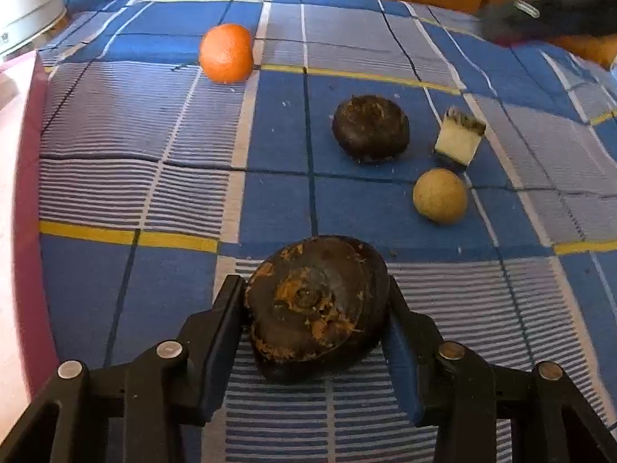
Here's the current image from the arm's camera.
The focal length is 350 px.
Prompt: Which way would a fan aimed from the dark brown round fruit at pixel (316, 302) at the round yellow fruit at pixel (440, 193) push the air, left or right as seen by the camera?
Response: right

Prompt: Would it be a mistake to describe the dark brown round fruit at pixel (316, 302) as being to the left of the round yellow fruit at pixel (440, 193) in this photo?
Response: no

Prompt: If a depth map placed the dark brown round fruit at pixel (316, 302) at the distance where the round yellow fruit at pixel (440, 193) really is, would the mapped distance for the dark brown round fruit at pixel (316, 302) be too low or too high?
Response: too high

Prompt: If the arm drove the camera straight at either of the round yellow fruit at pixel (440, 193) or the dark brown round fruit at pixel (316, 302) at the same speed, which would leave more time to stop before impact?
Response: the round yellow fruit

